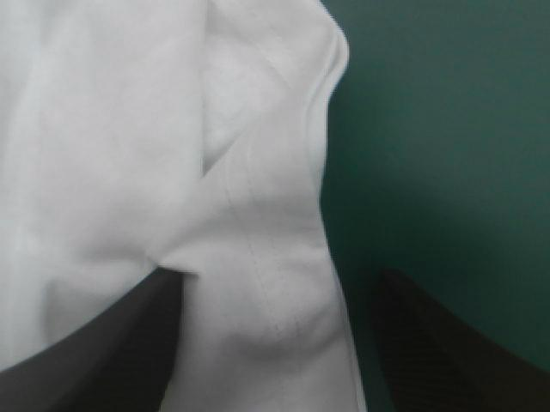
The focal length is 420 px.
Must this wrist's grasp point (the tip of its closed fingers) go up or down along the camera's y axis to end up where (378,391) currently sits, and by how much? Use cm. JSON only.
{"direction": "down", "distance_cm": 3.2}

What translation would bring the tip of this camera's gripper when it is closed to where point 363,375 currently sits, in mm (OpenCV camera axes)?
(26, 27, 11)

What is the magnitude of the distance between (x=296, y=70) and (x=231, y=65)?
18 millimetres

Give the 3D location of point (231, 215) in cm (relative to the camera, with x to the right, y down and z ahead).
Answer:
(-1.1, 0.8, 11.4)

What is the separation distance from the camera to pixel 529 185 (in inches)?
4.76

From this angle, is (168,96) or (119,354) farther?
(168,96)

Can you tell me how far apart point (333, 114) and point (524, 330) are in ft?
0.284

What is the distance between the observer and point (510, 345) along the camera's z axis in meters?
0.130

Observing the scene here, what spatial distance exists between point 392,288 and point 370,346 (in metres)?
0.036

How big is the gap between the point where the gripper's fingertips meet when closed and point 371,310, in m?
0.028

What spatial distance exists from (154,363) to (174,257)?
2.8 cm

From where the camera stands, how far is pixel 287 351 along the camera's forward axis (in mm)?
116

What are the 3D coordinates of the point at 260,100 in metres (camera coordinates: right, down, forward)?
(-0.004, -0.024, 0.120)

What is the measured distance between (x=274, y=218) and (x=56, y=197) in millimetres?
62

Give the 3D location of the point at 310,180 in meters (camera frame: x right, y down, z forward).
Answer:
(0.010, -0.001, 0.112)

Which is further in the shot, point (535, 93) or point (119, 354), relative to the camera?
point (535, 93)

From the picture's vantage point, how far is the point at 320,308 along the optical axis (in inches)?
4.59

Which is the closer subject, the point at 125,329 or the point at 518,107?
the point at 125,329

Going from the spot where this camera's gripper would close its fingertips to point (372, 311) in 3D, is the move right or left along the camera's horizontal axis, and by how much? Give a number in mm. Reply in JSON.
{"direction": "right", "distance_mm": 27}

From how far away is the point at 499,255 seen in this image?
0.125 metres

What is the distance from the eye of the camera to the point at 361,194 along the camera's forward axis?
0.126 meters

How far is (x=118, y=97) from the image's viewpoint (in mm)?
120

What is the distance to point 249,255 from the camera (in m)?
0.117

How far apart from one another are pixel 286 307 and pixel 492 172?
6.9cm

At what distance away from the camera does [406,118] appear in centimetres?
12.1
